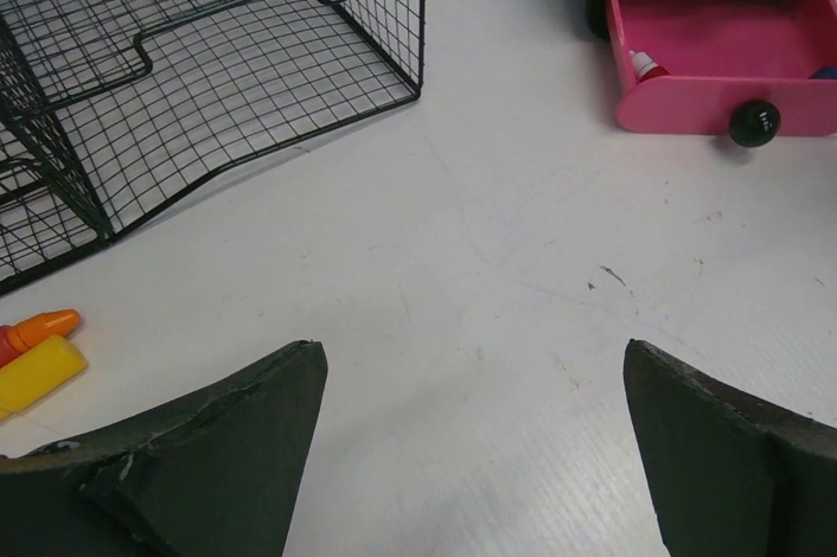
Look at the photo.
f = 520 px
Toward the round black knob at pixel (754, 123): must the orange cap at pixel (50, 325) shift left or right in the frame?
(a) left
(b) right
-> b
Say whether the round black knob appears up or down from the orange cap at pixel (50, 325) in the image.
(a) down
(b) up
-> b
